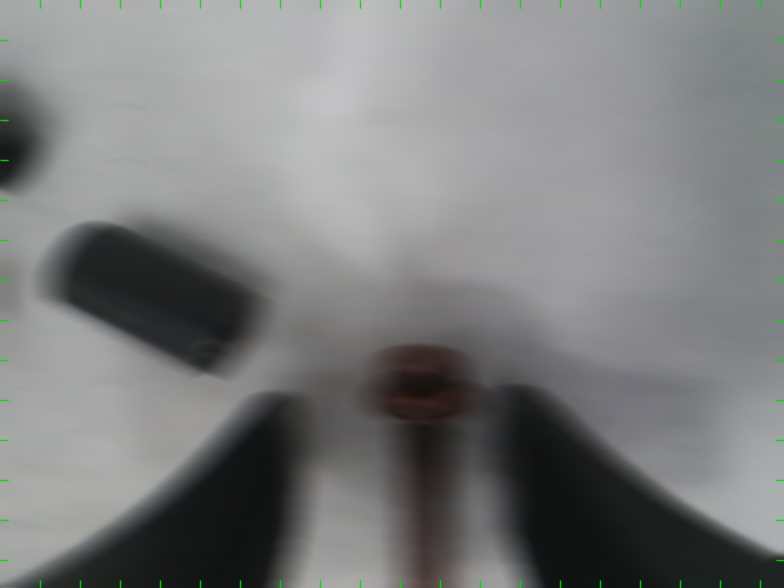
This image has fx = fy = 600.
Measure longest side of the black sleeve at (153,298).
36mm
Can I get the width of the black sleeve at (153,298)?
17mm
